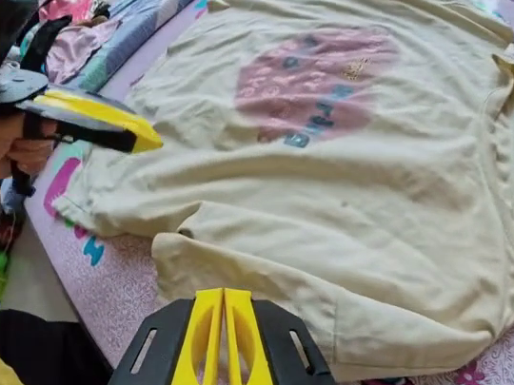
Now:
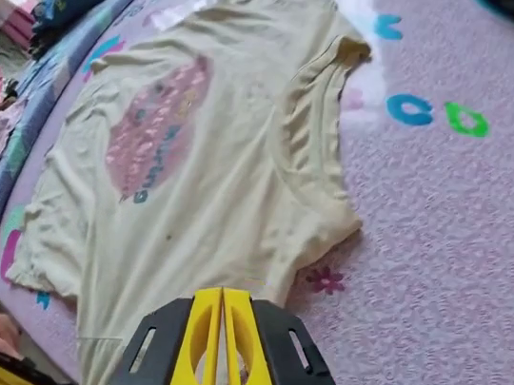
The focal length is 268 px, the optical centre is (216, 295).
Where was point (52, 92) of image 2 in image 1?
[155, 20]
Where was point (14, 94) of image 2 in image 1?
[106, 14]
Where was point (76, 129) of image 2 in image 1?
[181, 62]
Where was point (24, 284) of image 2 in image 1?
[73, 220]
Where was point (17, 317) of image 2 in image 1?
[53, 262]
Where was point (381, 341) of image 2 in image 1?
out of view
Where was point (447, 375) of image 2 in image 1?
out of view
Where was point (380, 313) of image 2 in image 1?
out of view
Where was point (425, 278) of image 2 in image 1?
out of view
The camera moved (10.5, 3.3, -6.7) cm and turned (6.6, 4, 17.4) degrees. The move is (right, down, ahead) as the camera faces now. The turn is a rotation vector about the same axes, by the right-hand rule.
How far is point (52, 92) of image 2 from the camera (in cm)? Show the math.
Match in image 1: (155, 20)
Lens distortion: too large to triangulate
Depth by eye ≈ 64.9 cm
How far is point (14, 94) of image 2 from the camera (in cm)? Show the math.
Match in image 1: (106, 14)
Lens distortion: too large to triangulate
Depth by eye ≈ 79.6 cm
